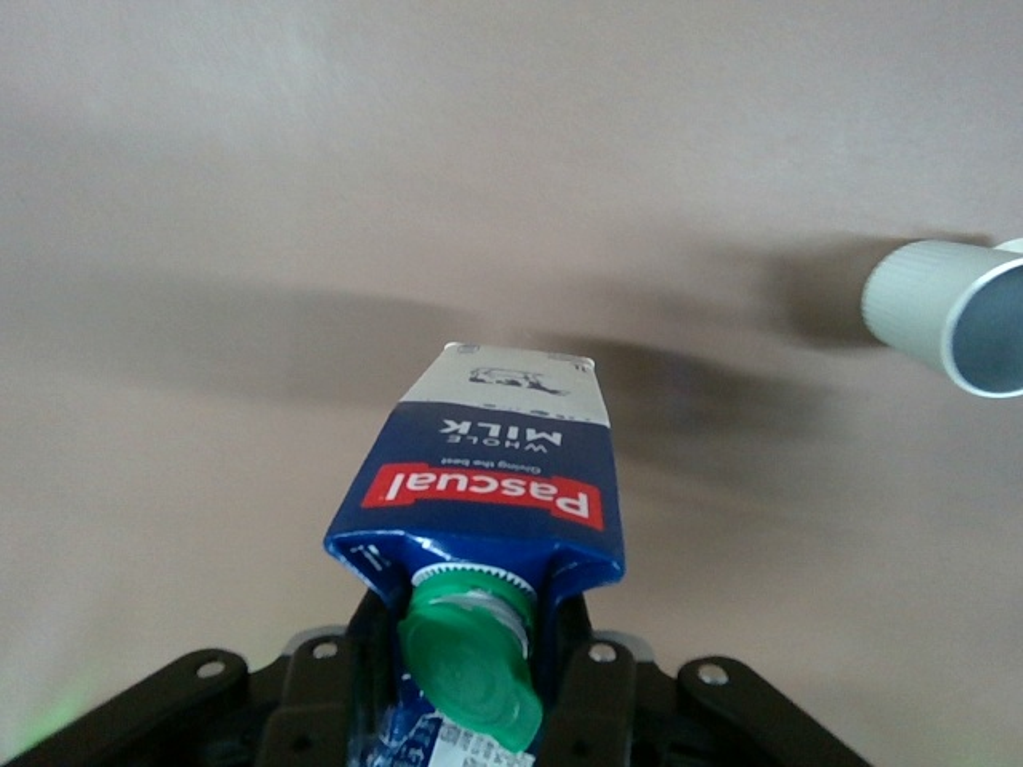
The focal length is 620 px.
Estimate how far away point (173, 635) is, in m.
0.55
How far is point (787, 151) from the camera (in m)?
0.40
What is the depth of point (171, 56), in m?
0.38
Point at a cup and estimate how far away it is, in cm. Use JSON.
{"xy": [943, 302], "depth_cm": 35.1}
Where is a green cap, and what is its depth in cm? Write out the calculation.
Pixel: (464, 631)
Edges: (461, 569), (476, 731)
Apparent size = sqrt((476 - 461)^2 + (731 - 569)^2) = 163 px
Real size ≈ 3.3 cm
Depth = focal length * real size / apparent size = 620 * 3.3 / 163 = 12.6 cm
